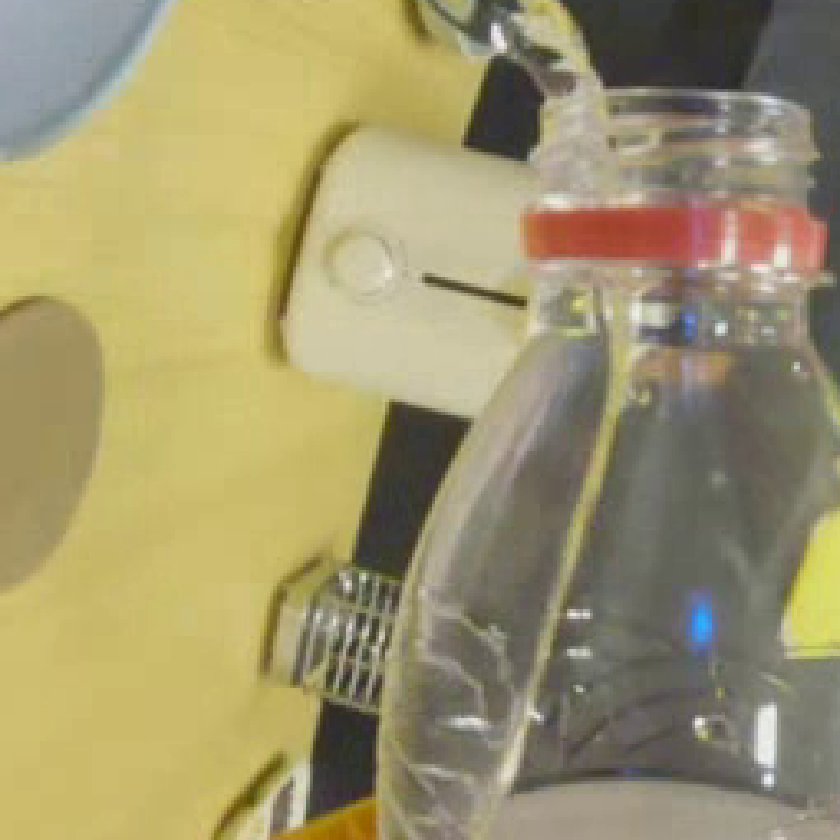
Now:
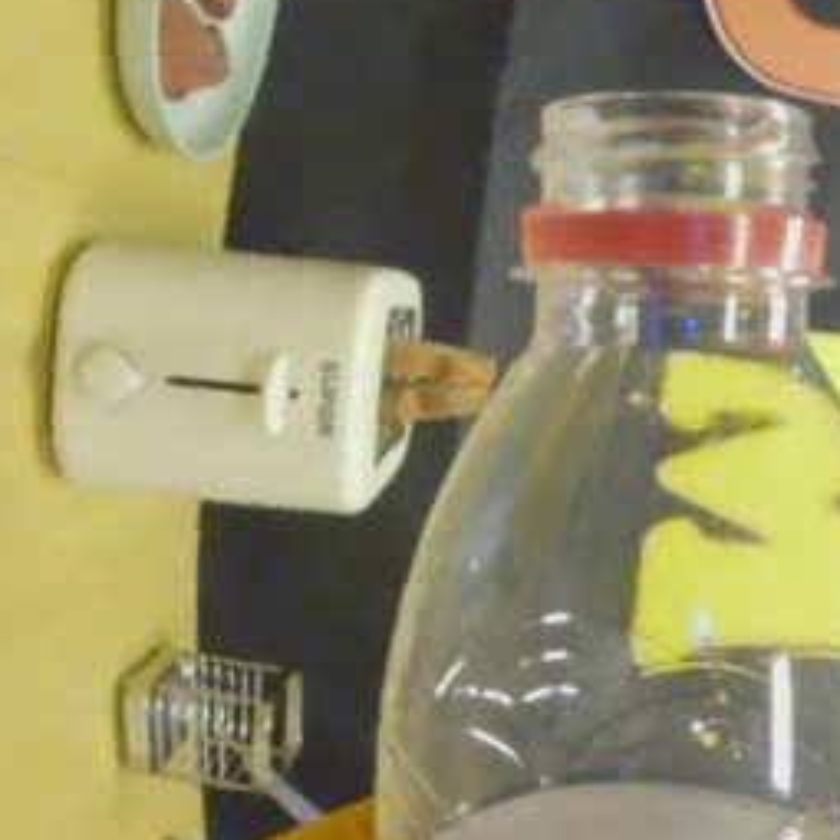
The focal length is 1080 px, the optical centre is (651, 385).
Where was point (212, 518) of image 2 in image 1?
[402, 427]
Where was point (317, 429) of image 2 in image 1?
hidden
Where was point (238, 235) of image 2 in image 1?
[485, 148]
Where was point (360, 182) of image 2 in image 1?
hidden
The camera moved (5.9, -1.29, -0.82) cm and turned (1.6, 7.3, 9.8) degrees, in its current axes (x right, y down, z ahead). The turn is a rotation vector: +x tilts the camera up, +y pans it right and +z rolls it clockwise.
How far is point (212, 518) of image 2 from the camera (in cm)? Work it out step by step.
Same point in image 1: (402, 427)
Lens distortion: too large to triangulate
Depth by eye ~ 80.5 cm
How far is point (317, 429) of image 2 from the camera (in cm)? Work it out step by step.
Same point in image 1: hidden, so can't triangulate
Depth by eye ~ 49.9 cm
